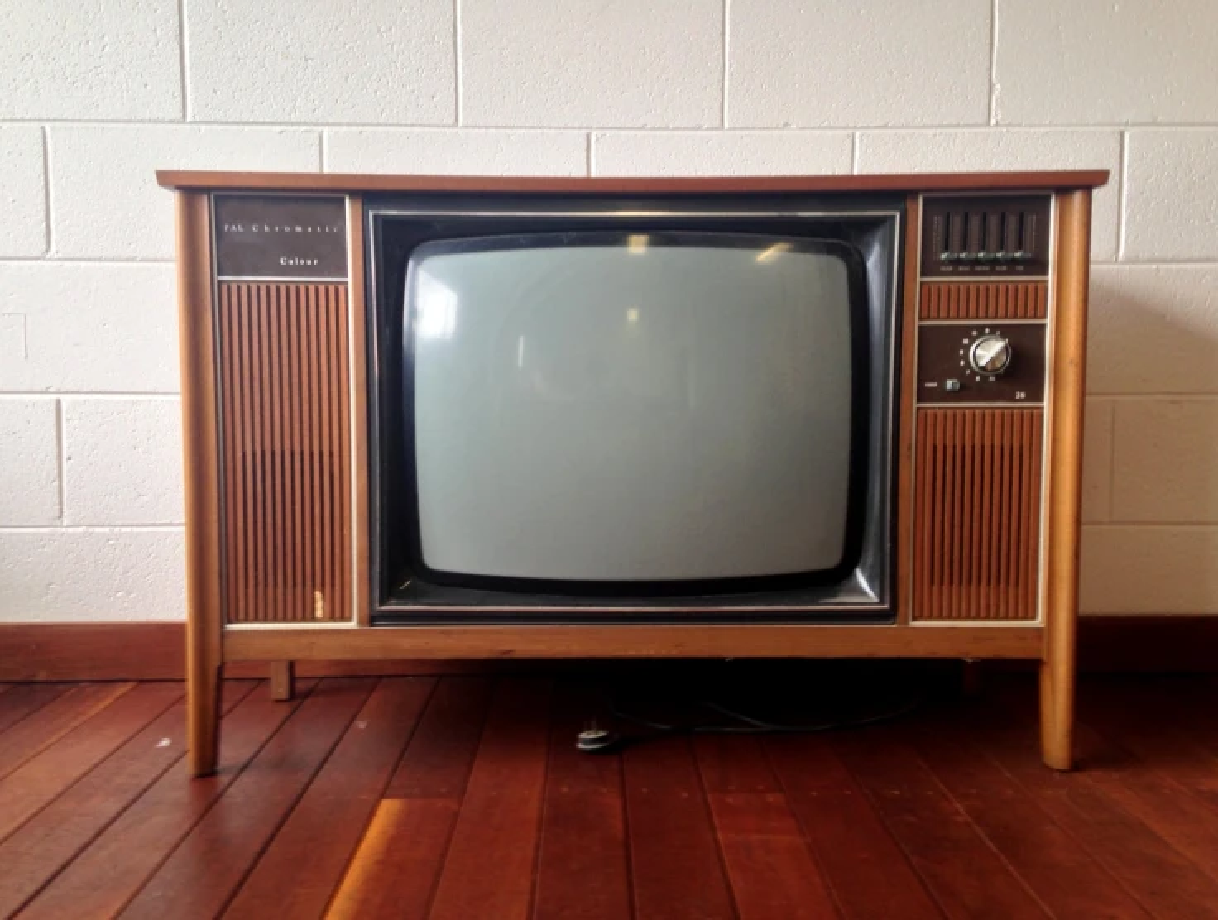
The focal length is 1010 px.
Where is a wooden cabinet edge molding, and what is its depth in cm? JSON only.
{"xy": [628, 182], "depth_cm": 113.9}
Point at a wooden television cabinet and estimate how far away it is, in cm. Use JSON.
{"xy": [939, 431], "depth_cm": 116.3}
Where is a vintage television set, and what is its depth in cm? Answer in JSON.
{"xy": [629, 417], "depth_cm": 117.5}
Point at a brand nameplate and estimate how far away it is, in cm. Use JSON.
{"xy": [280, 237], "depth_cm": 114.8}
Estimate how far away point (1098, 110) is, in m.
1.540
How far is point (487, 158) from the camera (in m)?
1.535
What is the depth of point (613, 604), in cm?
119.1
